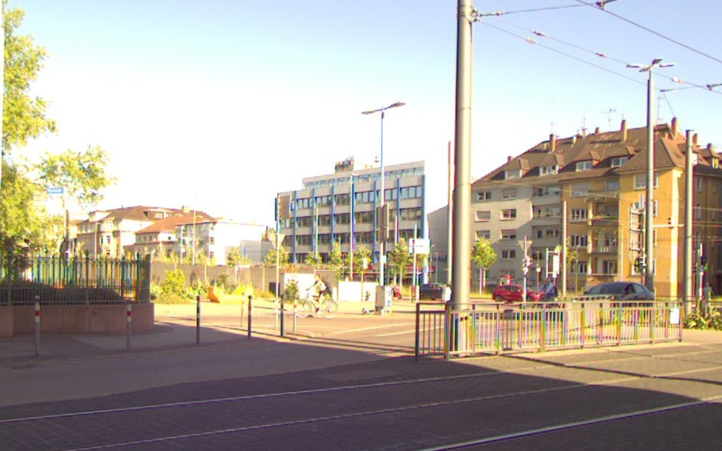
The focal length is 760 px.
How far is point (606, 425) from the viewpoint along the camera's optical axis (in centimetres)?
745

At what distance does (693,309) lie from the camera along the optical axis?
24678mm

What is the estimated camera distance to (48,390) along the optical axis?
851cm

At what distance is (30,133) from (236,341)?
1611 inches

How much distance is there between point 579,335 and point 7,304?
1279cm

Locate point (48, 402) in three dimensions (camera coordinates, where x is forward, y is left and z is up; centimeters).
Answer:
(749, 328, -178)

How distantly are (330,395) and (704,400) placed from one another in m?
4.31

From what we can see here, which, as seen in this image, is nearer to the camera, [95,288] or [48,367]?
[48,367]

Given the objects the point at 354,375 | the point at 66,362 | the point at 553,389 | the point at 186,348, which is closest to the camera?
the point at 553,389

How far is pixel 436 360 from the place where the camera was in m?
12.2

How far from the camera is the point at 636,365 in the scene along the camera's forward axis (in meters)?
12.9

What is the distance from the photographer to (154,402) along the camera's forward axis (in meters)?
7.87

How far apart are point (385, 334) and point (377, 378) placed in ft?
26.2

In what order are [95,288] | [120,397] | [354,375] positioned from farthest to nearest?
[95,288]
[354,375]
[120,397]

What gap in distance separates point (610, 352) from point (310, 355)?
572cm

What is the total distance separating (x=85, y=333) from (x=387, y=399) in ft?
31.1

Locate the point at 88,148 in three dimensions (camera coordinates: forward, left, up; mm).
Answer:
(58133, 21620, 5977)

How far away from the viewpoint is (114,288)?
57.4 feet

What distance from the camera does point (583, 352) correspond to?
14.5 meters

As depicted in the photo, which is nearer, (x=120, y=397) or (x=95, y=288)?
(x=120, y=397)

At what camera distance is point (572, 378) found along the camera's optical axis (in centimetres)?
1091

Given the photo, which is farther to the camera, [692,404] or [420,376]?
[420,376]

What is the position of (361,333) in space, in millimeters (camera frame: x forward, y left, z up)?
(18313, 24, -2499)
